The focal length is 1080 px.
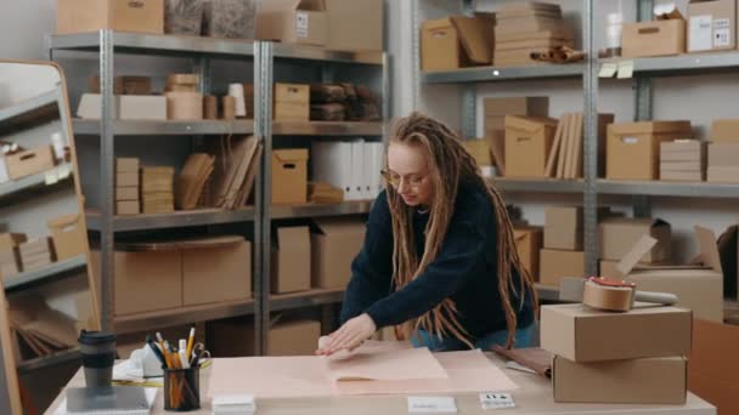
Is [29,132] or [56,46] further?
[56,46]

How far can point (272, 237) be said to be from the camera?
17.4 feet

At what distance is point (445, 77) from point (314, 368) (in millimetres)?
2879

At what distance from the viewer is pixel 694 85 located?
4.84 meters

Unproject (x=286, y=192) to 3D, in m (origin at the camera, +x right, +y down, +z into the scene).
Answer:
(-0.40, -0.07, 5.13)

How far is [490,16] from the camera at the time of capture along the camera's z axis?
5.38 meters

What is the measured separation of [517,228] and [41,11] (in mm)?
2386

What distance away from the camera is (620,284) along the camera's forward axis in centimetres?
245

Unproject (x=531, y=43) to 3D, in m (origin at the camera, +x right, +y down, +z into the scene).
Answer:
(0.75, -0.76, 4.96)

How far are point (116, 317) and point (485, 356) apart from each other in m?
2.16

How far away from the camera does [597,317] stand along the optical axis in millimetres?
2383

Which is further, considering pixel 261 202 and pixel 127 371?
pixel 261 202

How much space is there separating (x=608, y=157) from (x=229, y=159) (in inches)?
67.4

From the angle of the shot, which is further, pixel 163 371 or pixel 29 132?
pixel 29 132

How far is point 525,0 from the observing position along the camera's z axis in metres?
5.52

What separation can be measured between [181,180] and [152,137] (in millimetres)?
452

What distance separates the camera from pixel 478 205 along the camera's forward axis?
2975 millimetres

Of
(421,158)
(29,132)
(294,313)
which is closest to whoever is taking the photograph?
(421,158)

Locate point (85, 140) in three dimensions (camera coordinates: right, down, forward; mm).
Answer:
(-1296, -308, 4910)

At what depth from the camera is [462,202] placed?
9.87 ft

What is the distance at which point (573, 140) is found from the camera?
4797mm

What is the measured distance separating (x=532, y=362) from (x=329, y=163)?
284 cm

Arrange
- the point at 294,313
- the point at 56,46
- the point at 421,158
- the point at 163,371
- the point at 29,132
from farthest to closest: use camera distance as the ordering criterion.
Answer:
the point at 294,313 → the point at 56,46 → the point at 29,132 → the point at 421,158 → the point at 163,371
